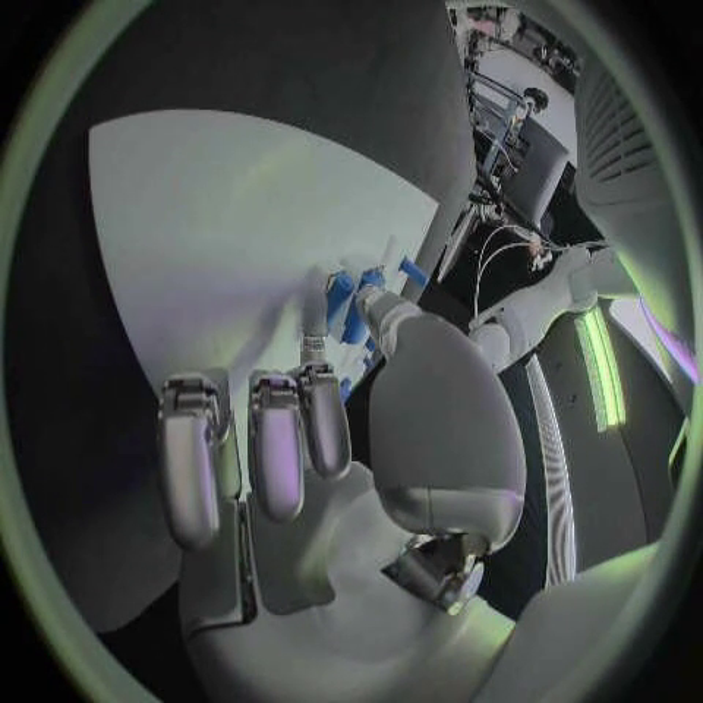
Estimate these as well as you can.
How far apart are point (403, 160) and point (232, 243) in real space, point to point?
Around 15.7 cm
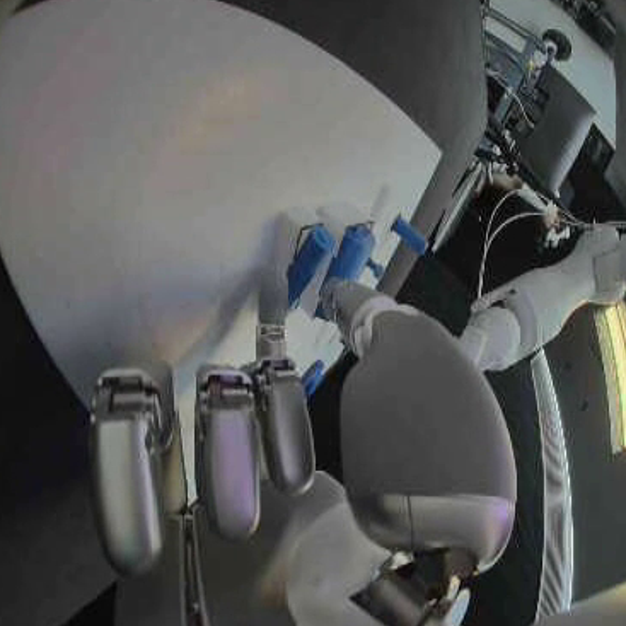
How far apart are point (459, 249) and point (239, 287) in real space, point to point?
Around 245.9 cm
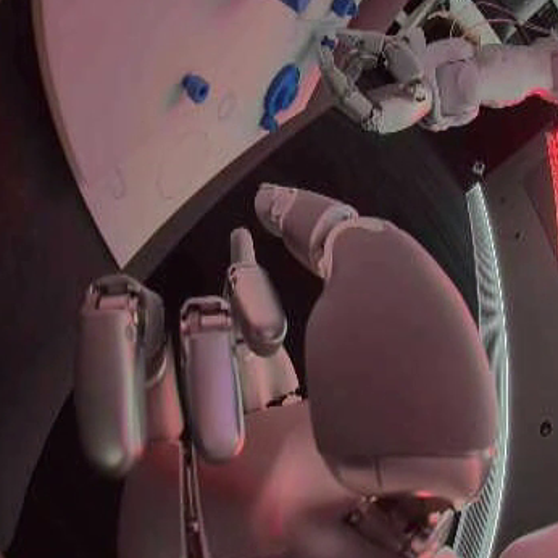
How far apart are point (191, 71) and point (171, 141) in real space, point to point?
Around 5.0 cm
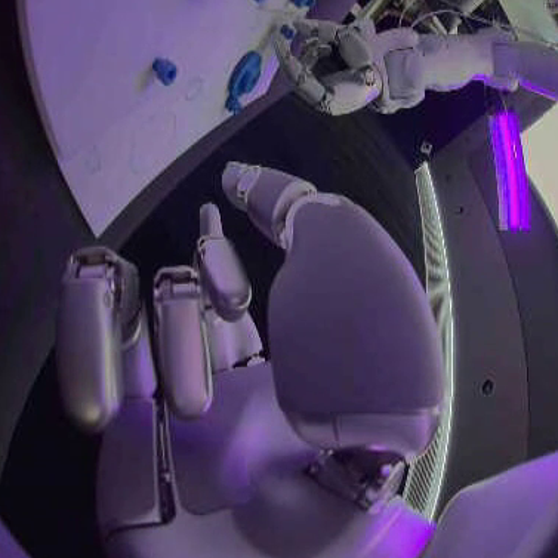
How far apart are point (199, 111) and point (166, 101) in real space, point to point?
Around 7.4 cm
